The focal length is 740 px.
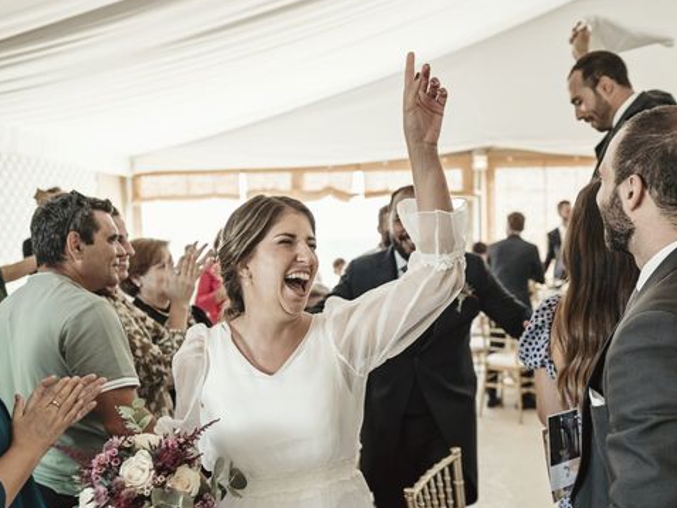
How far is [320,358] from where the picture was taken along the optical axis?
5.20ft

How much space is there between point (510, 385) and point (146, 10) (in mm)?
4194

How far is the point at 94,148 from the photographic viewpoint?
27.3ft

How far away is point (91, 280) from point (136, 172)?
776 centimetres

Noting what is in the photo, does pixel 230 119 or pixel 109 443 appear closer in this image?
pixel 109 443

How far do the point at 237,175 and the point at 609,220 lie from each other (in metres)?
9.01

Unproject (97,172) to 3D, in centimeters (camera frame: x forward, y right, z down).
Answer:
(908, -293, -99)

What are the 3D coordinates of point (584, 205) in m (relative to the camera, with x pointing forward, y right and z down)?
(1.73, 0.58, -0.12)

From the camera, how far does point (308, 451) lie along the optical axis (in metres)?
1.56

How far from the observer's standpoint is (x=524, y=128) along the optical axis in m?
8.99

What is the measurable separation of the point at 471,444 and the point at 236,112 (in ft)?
20.5

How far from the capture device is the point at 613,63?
2.87 meters

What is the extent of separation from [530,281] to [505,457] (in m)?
2.29

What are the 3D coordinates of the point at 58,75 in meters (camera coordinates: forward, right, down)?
(4.90, -1.82, -1.16)

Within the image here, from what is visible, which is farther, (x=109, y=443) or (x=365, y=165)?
(x=365, y=165)

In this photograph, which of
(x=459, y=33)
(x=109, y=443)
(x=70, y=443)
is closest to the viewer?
(x=109, y=443)

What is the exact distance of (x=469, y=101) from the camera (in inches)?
357

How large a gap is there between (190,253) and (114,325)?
725mm

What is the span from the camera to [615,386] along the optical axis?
3.23 ft

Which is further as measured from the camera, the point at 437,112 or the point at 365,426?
the point at 365,426

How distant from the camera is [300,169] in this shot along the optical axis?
980cm

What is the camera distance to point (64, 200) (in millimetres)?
2261

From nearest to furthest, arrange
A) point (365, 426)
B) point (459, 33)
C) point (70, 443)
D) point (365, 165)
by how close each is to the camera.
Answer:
1. point (70, 443)
2. point (365, 426)
3. point (459, 33)
4. point (365, 165)
